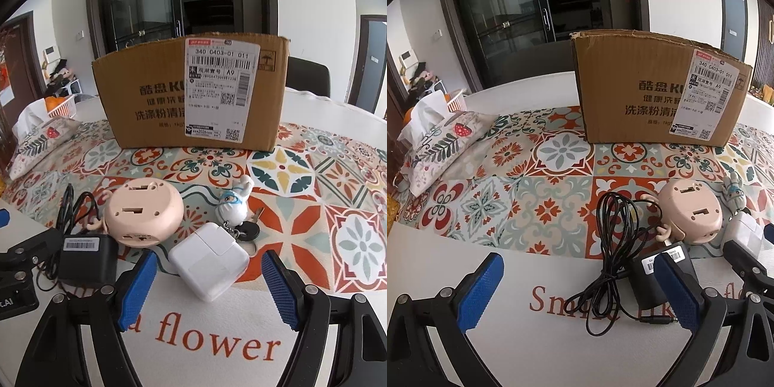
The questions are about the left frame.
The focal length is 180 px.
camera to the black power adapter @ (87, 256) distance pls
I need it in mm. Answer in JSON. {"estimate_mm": 123}
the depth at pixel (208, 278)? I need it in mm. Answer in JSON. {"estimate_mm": 106}
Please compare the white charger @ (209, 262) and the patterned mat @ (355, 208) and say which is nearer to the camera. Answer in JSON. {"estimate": "white charger"}
